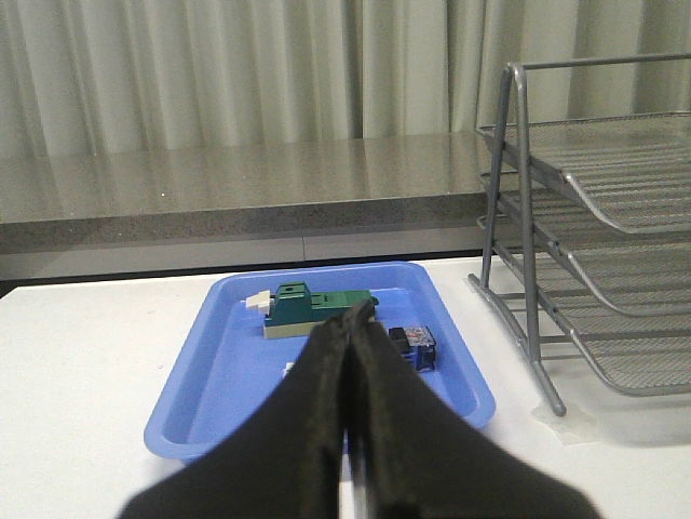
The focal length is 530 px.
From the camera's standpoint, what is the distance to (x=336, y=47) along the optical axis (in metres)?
1.183

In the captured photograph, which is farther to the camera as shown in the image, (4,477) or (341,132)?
(341,132)

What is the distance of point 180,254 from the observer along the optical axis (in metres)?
0.752

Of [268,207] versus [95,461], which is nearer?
[95,461]

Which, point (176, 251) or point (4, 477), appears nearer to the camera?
point (4, 477)

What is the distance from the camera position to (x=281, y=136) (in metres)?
1.265

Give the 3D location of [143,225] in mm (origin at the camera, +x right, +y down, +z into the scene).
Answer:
(-279, -14, 731)

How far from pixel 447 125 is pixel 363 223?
614mm

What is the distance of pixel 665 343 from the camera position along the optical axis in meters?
0.492

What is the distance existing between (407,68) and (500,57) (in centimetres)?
20.8

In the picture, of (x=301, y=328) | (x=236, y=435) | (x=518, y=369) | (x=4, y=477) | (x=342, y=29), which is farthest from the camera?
(x=342, y=29)

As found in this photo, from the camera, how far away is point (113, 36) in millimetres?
1168

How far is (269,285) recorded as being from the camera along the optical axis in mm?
654

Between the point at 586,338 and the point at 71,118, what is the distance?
116.5cm

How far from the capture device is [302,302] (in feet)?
1.812

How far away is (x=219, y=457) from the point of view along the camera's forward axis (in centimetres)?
6.7

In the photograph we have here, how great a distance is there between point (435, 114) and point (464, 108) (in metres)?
0.070

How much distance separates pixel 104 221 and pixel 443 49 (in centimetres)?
81.5

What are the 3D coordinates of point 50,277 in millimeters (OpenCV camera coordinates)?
(-420, 59, 758)

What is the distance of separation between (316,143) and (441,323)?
0.802 m

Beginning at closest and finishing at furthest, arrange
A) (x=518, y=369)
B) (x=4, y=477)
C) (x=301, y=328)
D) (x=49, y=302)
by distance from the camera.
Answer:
1. (x=4, y=477)
2. (x=518, y=369)
3. (x=301, y=328)
4. (x=49, y=302)

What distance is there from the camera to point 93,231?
2.403 feet

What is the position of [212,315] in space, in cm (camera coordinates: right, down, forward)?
(-14.5, 8.6, 57.4)
